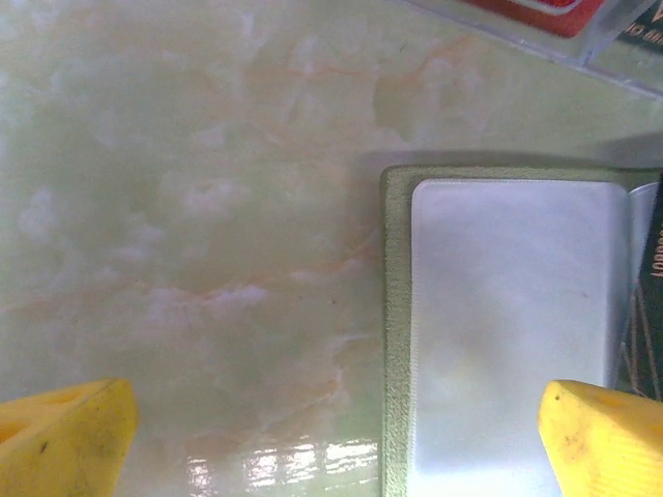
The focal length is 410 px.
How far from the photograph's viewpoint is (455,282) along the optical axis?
12.1cm

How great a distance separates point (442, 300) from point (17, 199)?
0.130 metres

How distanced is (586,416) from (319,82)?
10.9 cm

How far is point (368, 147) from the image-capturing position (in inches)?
4.87

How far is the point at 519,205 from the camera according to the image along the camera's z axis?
0.396ft

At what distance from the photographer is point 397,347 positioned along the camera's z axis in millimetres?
122

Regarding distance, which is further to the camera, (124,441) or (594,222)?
(594,222)

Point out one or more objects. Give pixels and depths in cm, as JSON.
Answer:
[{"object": "olive card holder", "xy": [508, 322], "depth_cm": 12.2}]

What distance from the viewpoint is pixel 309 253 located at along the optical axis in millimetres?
123

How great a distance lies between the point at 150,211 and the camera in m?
0.121

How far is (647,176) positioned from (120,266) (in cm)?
16.3

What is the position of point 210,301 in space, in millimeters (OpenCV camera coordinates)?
(-36, 16, 122)

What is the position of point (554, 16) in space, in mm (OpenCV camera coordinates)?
(67, -69, 120)

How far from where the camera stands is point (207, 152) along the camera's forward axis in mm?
122

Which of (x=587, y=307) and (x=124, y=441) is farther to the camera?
(x=587, y=307)

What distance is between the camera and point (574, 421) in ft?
0.268

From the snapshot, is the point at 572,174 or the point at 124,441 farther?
the point at 572,174

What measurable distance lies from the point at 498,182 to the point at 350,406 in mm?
80
